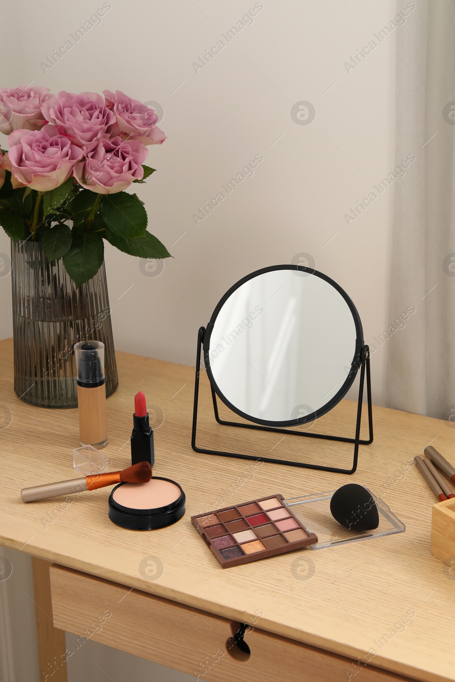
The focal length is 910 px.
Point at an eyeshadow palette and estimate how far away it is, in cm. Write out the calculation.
Location: (252, 531)
Edges: (199, 534), (312, 532)
Apparent span = √((312 − 199)² + (534 − 532)²) = 113 px
Physical span ≈ 10.3 cm
Distance from the camera = focal length × physical span ÷ apparent span = 910 × 10.3 ÷ 113 = 82.9 cm
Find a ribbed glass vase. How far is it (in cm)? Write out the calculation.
Location: (55, 327)
Edges: (39, 243), (64, 406)
Apparent span = √((64 − 39)² + (406 − 243)²) = 165 px
Physical span ≈ 19.0 cm
Distance from the camera = focal length × physical span ÷ apparent span = 910 × 19.0 ÷ 165 = 104.8 cm
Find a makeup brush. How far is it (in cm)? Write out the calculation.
Location: (89, 482)
Edges: (20, 496), (150, 470)
Apparent span = √((150 − 20)² + (496 − 470)²) = 133 px
Physical span ≈ 12.6 cm
Distance from the camera = focal length × physical span ÷ apparent span = 910 × 12.6 ÷ 133 = 86.2 cm
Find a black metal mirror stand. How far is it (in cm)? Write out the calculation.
Location: (286, 430)
Edges: (194, 417), (372, 425)
Apparent span = √((372 − 194)² + (425 − 417)²) = 178 px
Physical span ≈ 18.8 cm
Distance from the camera = focal length × physical span ÷ apparent span = 910 × 18.8 ÷ 178 = 96.1 cm
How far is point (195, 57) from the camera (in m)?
1.118
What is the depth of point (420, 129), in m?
0.989
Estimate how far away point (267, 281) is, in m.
1.005
